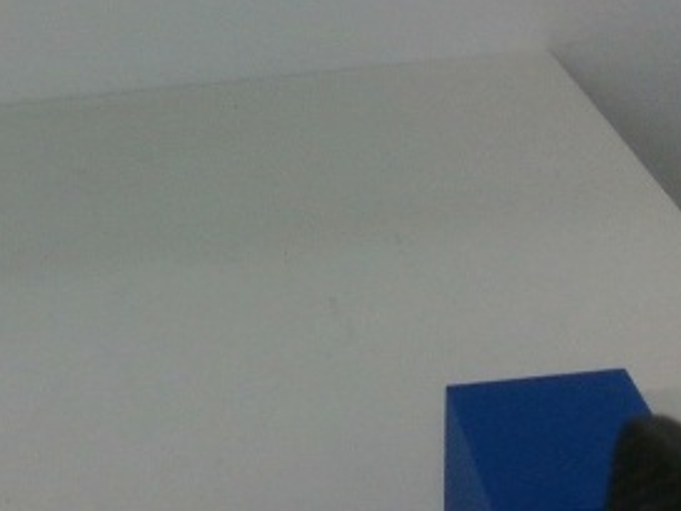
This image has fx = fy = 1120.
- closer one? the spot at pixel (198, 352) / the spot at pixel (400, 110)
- It looks like the spot at pixel (198, 352) is nearer.
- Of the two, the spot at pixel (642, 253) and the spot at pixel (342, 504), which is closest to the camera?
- The spot at pixel (342, 504), I think.
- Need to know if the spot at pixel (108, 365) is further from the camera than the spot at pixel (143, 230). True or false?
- False.
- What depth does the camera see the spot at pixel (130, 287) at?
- It's 45.9 cm away.
